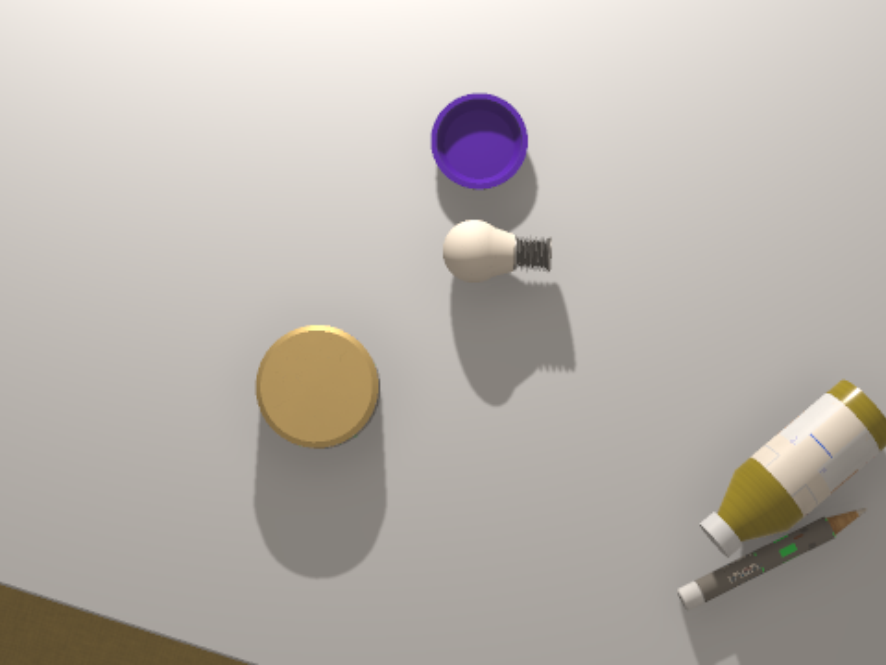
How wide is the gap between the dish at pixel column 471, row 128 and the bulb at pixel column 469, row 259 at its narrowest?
2.4 cm.
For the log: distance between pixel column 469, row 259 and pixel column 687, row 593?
27.6 cm.
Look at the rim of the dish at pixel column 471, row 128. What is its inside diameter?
6.1 cm.
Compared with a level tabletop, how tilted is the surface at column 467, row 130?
0 deg.
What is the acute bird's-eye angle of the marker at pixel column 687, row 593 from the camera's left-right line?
26 deg.
